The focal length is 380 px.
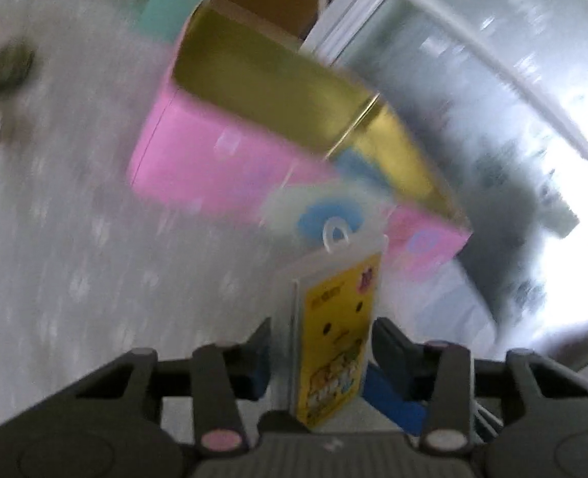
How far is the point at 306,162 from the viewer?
233mm

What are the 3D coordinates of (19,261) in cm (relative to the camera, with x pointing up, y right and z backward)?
(-1.1, -13.2, -14.6)

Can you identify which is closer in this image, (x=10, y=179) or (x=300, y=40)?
(x=10, y=179)

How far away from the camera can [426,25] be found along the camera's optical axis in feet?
1.701

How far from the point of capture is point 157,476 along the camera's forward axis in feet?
0.165

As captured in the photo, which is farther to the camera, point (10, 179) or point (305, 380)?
point (10, 179)

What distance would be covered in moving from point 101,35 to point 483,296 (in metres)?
0.619

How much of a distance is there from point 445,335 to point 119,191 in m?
0.300

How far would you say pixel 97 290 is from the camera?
166mm

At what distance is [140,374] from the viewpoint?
8.2 centimetres

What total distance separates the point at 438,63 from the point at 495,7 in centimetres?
13.6

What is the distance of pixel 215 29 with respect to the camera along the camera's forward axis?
16.26 inches

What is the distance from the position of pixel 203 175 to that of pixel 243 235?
0.167 ft

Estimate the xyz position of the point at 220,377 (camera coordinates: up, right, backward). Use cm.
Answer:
(-3.1, -1.7, -8.2)

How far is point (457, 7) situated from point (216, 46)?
0.378 m

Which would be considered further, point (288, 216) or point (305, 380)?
point (288, 216)

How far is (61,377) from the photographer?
12.9cm

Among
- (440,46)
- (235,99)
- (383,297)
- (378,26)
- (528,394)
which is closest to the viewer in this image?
(528,394)

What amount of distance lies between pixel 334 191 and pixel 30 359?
205mm

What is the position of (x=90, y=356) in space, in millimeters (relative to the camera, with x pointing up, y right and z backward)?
(-51, -90, -144)

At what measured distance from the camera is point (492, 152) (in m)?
0.487

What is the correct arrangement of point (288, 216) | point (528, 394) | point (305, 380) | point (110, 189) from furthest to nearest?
point (288, 216)
point (110, 189)
point (305, 380)
point (528, 394)

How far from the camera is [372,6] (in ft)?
1.845
